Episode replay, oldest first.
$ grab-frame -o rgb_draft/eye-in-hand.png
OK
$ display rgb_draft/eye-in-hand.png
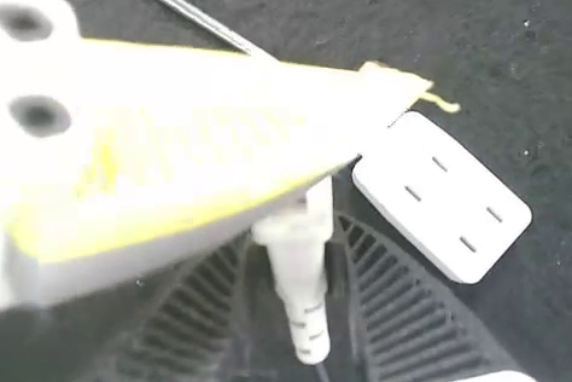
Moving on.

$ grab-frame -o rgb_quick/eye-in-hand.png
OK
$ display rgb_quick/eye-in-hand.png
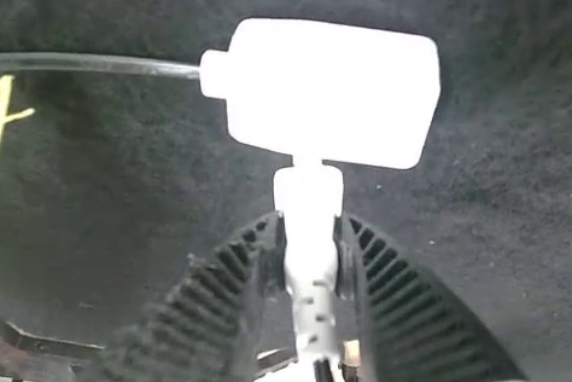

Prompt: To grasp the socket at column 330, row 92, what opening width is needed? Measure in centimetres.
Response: 3.2 centimeters, roughly.

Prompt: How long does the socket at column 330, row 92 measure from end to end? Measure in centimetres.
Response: 5.8 centimeters end to end.

